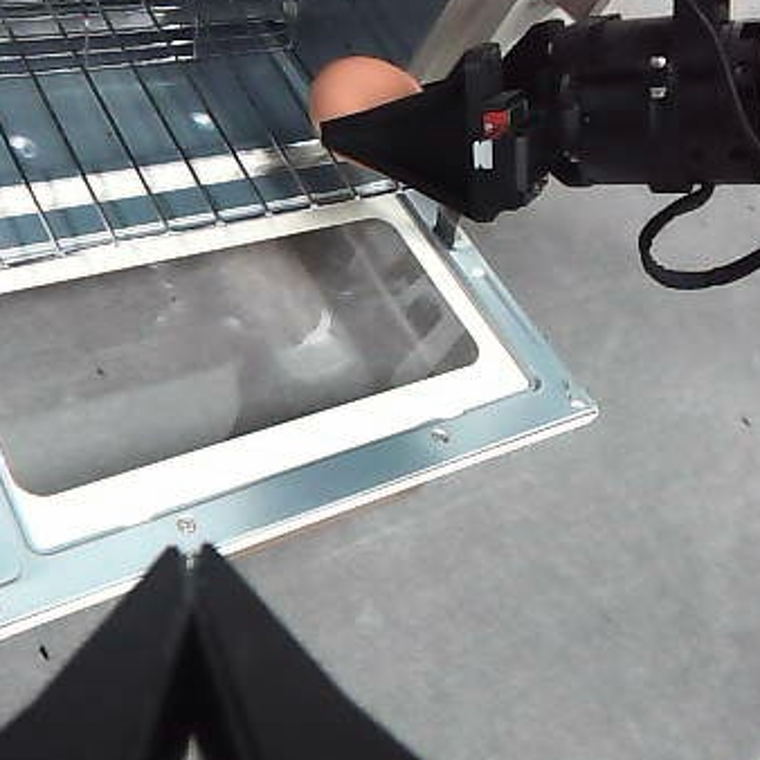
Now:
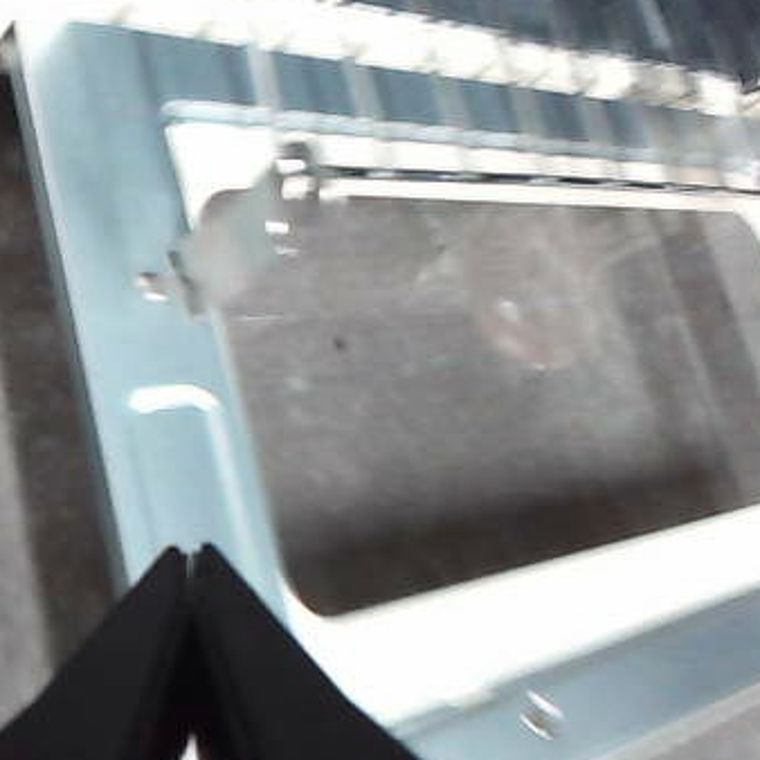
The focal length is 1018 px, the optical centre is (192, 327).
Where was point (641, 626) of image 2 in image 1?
[274, 471]
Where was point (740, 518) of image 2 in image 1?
[369, 401]
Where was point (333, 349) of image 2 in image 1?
[96, 375]
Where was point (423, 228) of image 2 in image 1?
[160, 289]
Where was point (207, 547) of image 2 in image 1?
on the gripper
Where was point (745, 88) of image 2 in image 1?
hidden
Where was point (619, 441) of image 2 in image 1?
[332, 384]
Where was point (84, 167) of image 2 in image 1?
out of view
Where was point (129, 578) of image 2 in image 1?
out of view
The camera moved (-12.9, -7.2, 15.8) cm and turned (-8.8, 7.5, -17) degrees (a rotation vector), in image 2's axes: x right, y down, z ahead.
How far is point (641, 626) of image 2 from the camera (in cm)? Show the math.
In image 1: (274, 471)
Lens distortion: small
With the camera's turn undone = (274, 471) rotated by (8.8, -7.5, 17) degrees = (120, 314)
Shift in x = 120 − 641 = -521 px
Pixels from centre = 120 − 192 = -72 px
Depth = (focal length × move right − pixels from centre × move ahead) / shift = (1018 × (-12.9) − (-72) × 15.8) / (-521) = (-13132.2 − (-1137.6)) / (-521) = -11994.6 / (-521) = 23.0 cm
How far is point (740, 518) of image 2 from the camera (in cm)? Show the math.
In image 1: (369, 401)
Lens distortion: small
With the camera's turn undone = (369, 401) rotated by (8.8, -7.5, 17) degrees = (230, 275)
Shift in x = 230 − 740 = -510 px
Pixels from centre = 230 − 192 = 38 px
Depth = (focal length × move right − pixels from centre × move ahead) / shift = (1018 × (-12.9) − 38 × 15.8) / (-510) = (-13132.2 − 600.4) / (-510) = -13732.6 / (-510) = 26.9 cm
